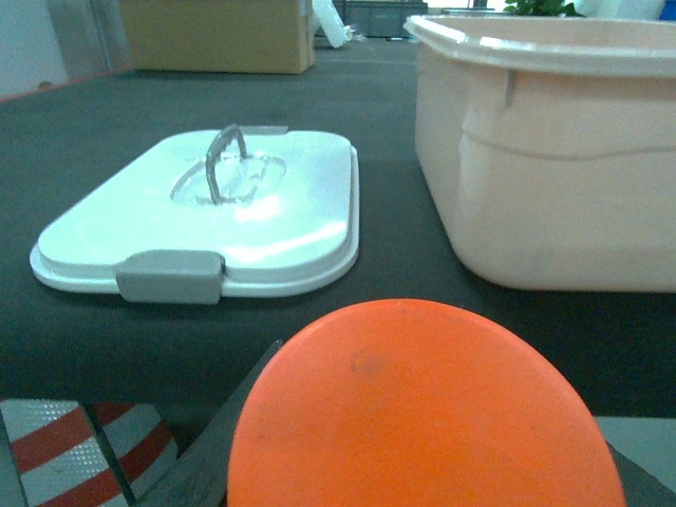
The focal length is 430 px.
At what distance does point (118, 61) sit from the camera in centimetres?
123.4

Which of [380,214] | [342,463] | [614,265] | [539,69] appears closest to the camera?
[342,463]

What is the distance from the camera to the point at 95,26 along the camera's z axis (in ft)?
3.730

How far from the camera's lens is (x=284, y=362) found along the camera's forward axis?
0.238 ft

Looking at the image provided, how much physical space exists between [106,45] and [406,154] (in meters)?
1.093

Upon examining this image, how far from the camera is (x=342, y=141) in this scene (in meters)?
0.514

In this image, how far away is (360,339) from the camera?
7.1 centimetres

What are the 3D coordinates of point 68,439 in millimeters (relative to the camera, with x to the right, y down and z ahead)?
(-480, 311, 732)

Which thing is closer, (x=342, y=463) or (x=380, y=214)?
(x=342, y=463)

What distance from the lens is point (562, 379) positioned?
2.82 inches

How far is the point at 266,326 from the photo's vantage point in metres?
0.256

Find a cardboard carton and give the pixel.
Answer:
(217, 33)

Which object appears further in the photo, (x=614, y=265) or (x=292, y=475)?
(x=614, y=265)

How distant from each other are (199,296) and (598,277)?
247 millimetres

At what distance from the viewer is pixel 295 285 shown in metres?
0.279

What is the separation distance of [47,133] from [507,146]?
0.667m

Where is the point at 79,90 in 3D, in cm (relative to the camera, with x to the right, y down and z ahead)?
(-57.3, -37.3, 91.3)

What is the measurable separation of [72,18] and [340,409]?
4.400 feet
